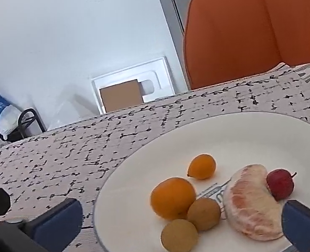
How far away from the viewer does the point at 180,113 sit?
46.4cm

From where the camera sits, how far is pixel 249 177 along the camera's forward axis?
257 mm

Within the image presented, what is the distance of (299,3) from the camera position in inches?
27.32

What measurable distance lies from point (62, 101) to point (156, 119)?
1619 millimetres

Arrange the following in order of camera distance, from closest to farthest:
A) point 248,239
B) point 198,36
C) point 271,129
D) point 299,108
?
point 248,239 < point 271,129 < point 299,108 < point 198,36

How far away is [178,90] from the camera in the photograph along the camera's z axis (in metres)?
1.826

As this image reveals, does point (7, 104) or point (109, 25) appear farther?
point (7, 104)

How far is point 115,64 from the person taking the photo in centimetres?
181.9

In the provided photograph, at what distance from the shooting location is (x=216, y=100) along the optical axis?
18.35 inches

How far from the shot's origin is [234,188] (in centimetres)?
24.5

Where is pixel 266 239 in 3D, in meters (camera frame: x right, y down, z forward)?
(0.079, 0.082, 0.204)

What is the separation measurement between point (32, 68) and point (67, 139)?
1547mm

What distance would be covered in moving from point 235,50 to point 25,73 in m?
1.606

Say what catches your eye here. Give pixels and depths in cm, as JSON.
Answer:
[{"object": "peeled pomelo segment", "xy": [253, 210], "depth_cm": 21.7}, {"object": "white plate", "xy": [306, 134], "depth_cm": 25.6}, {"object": "red lychee", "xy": [280, 181], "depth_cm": 23.1}, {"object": "small kumquat", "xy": [201, 166], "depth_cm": 29.6}]

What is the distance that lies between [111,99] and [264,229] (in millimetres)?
1696

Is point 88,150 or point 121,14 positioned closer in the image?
point 88,150

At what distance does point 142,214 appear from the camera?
27.8 cm

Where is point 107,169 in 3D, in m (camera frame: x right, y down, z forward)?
(-0.060, 0.055, 0.389)
